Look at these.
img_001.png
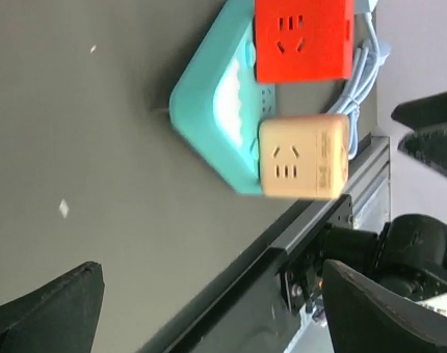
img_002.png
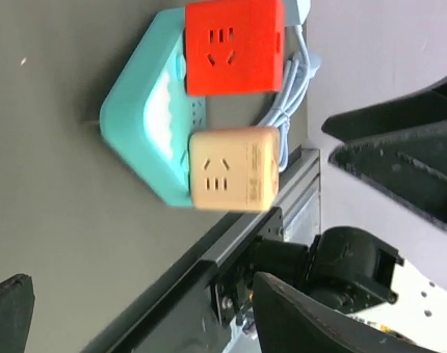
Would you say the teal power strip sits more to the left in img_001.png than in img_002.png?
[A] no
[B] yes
A
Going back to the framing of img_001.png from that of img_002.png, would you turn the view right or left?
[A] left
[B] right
A
